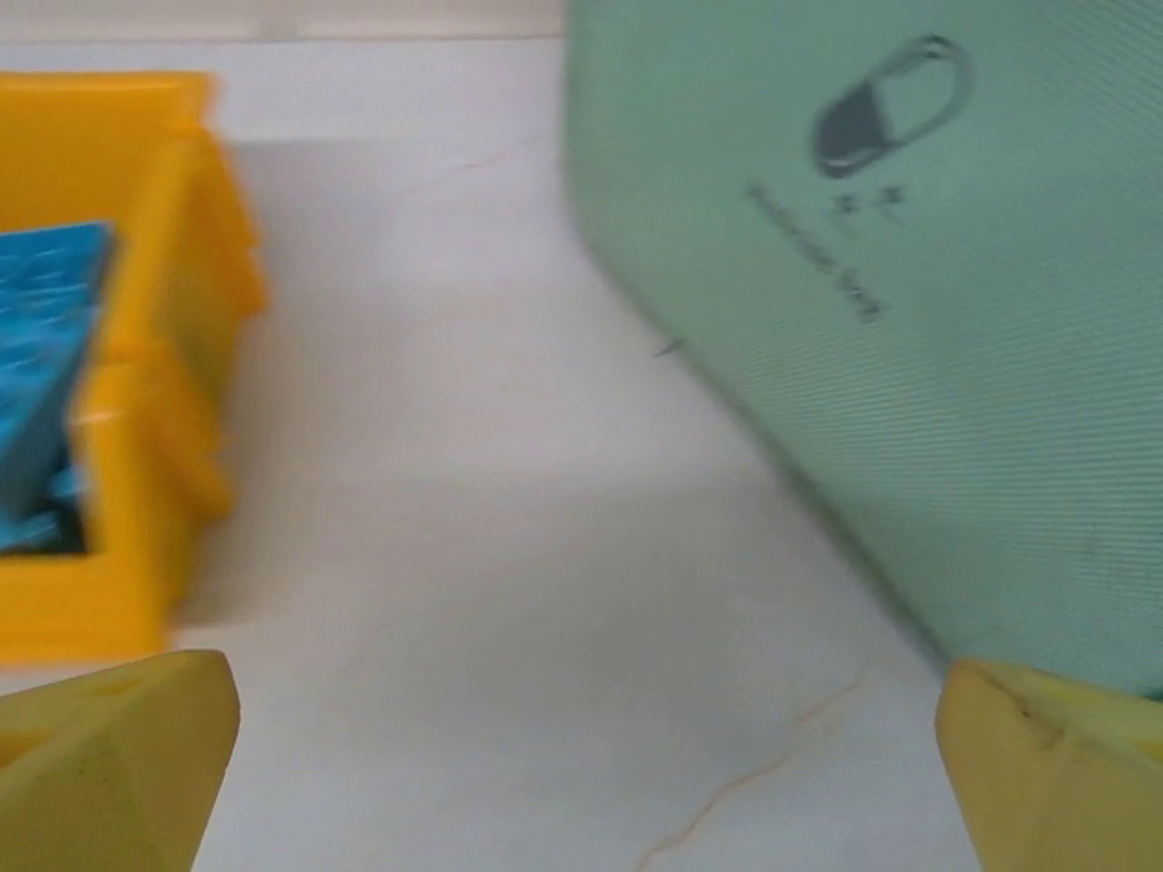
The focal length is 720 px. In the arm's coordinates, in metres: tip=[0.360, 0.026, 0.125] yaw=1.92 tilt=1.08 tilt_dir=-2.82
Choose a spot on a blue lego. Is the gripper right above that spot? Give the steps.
Blue lego: at (49, 267)
Going straight down, the gripper lands at: (560, 811)
Gap right in the image ~ -0.163 m
Gap up in the image ~ 0.139 m
Image right, in the arm's axes = (cos(yaw), sin(yaw)) = (cos(1.92), sin(1.92)) = (-0.342, 0.940)
Image up, in the arm's axes = (-sin(yaw), cos(yaw)) = (-0.940, -0.342)
Move = gap right * image right + gap up * image up = -0.163 * (-0.342, 0.940) + 0.139 * (-0.940, -0.342) = (-0.075, -0.201) m
Target = tip + move = (0.360, 0.026) + (-0.075, -0.201) = (0.285, -0.175) m
Distance to move = sqrt((-0.075)**2 + (-0.201)**2) = 0.215 m
Lined up (within 0.02 m)? 0.215 >= 0.02, so no
